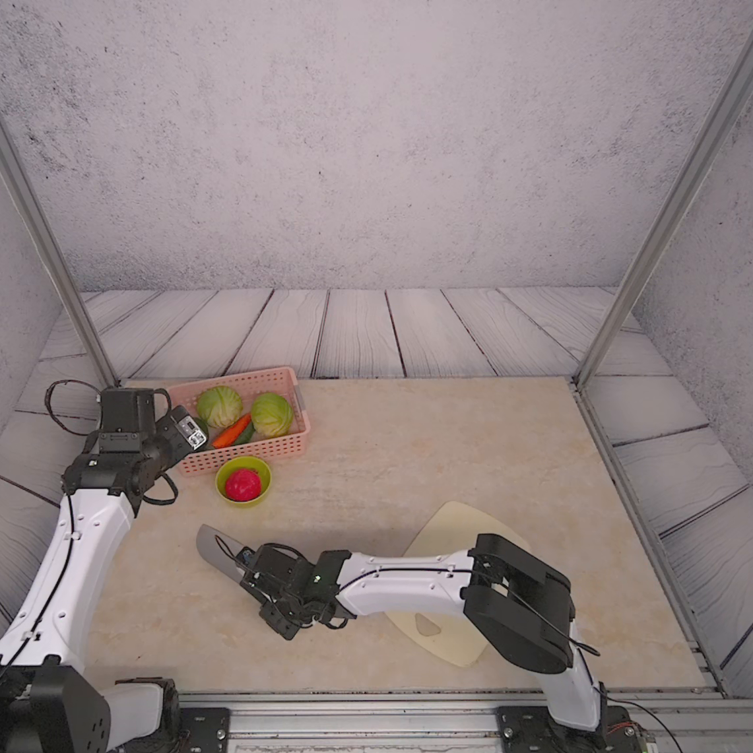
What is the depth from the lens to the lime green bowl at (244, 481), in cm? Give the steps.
Real size ≈ 11.7 cm
Opposite edges: (214, 481), (273, 481)
Size in the image = 273 - 214 = 59 px
Focal length ≈ 500 px
Depth = focal length × real size / size in the image = 500 × 11.7 / 59 = 99.2 cm
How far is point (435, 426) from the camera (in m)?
1.151
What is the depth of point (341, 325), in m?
1.149
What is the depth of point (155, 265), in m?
1.039
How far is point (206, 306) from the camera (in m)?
1.112
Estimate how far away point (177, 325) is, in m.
1.148
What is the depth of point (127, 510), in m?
0.536
